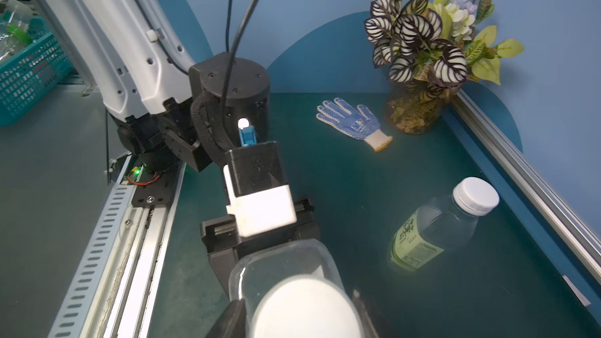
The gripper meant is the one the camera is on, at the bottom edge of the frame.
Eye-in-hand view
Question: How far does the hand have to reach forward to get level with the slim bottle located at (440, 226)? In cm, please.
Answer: roughly 17.9 centimetres

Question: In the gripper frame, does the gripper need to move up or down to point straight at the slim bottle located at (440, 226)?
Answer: down

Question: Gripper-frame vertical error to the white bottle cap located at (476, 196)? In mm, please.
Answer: down by 36 millimetres

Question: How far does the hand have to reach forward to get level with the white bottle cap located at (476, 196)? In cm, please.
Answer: roughly 16.3 centimetres

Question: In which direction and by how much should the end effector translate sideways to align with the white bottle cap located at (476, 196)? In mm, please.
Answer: right by 202 millimetres

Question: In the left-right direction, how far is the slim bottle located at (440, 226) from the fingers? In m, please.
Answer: right by 0.185 metres

